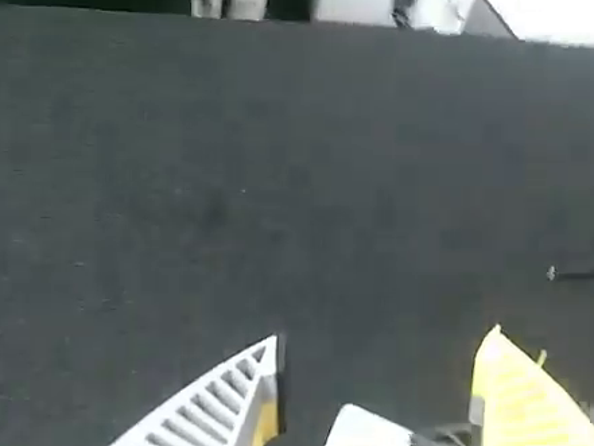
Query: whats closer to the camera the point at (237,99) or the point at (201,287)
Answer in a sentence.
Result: The point at (201,287) is closer to the camera.
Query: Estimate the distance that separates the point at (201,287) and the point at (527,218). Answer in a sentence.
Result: It's about 17.7 cm.
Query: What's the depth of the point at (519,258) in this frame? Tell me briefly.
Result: Maybe 30.6 cm.
